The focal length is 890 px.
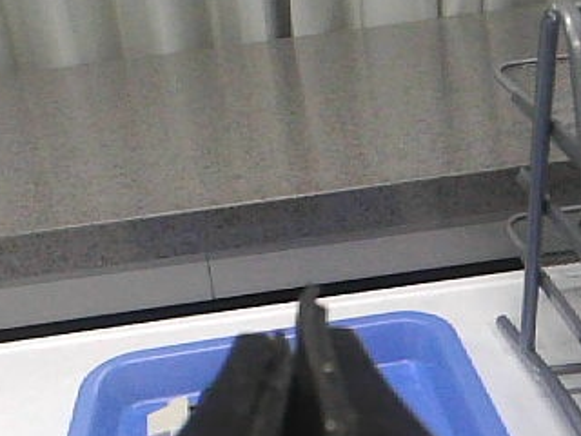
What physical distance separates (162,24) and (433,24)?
1.221 feet

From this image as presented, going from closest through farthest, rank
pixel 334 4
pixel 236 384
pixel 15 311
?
1. pixel 236 384
2. pixel 15 311
3. pixel 334 4

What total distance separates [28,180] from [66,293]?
14.4 cm

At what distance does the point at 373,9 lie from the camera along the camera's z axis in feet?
3.95

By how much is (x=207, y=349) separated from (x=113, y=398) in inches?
2.86

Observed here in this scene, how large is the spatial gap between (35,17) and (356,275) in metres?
0.70

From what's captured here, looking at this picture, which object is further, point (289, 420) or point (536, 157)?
point (536, 157)

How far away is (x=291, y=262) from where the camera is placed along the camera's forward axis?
74.6 centimetres

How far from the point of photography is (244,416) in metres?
0.09

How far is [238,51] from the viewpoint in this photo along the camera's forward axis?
1.21 meters

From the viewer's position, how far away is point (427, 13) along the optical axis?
121.9cm

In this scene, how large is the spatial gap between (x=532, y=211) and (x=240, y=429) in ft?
1.61

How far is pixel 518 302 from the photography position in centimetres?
70.7

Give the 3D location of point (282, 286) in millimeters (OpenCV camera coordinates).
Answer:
(-7, 58, 758)

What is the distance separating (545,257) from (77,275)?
1.217 ft

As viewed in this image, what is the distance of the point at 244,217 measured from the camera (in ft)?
2.36

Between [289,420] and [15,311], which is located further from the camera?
[15,311]

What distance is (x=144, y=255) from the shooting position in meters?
0.73

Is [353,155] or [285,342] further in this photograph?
[353,155]

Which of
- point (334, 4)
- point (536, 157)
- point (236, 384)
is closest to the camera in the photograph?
point (236, 384)

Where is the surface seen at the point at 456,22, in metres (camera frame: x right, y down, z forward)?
(0.226, -0.266, 1.205)

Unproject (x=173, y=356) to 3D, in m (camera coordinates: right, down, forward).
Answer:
(-0.083, 0.098, 0.636)

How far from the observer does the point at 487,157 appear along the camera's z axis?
2.433ft
